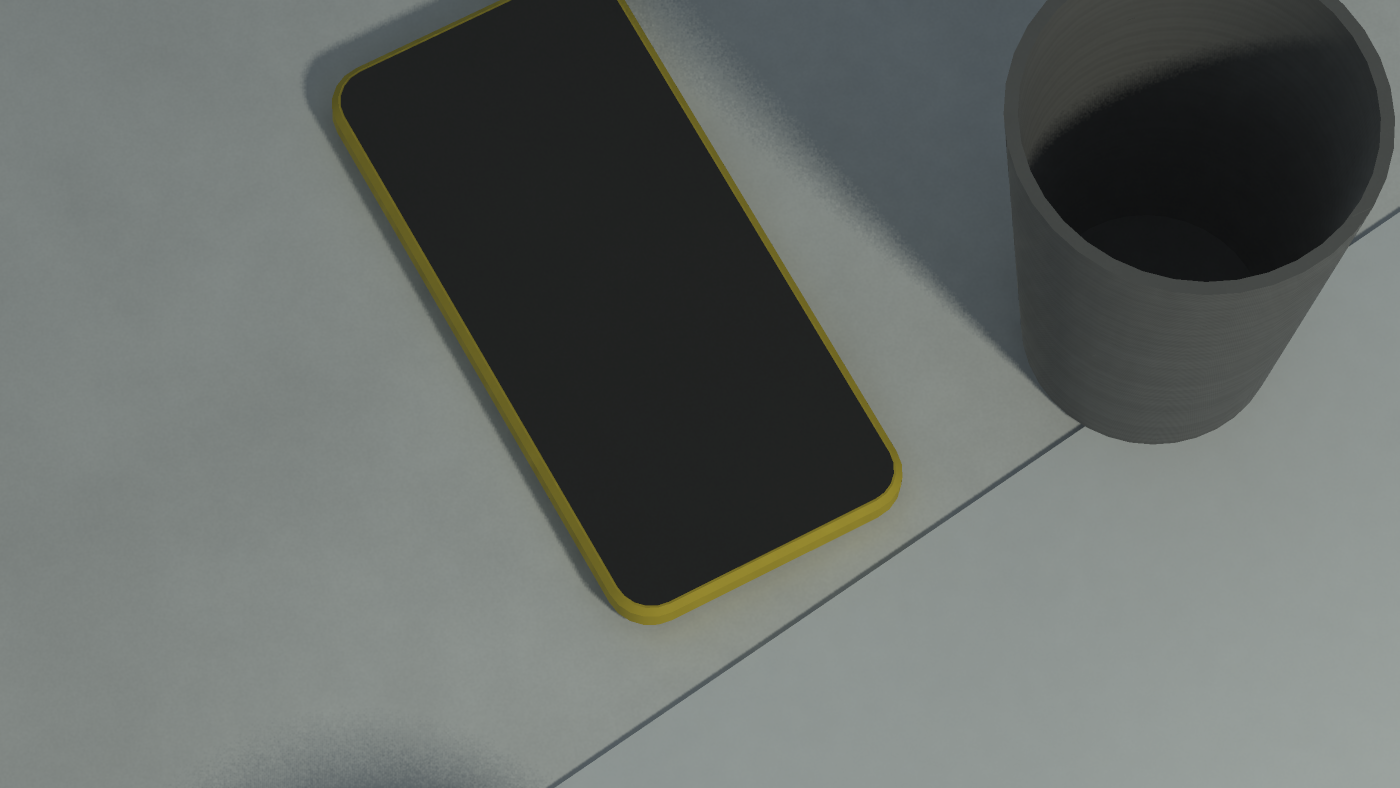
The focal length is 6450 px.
Distance of the phone seen at x=617, y=300 from the lens in meters? Leave out the unit.

1.4

The cup seen at x=1183, y=194 is how far from the camera in meters? Leave out the unit.

1.4

What is the depth value of the spot at x=190, y=465 in meters? Leave out the unit.

1.4

What's the range from the camera to the spot at x=877, y=459 in meters? Leave out the unit.

1.4

Would the spot at x=1135, y=389 be more than 0.68 m from the camera in this shot? Answer yes or no.

Yes.

what depth is the spot at x=1336, y=53 at
Answer in meters. Leave out the unit.

1.4

How far does the cup seen at x=1183, y=194 sit from the spot at x=190, y=465 in meters? Leave out the unit.

0.2

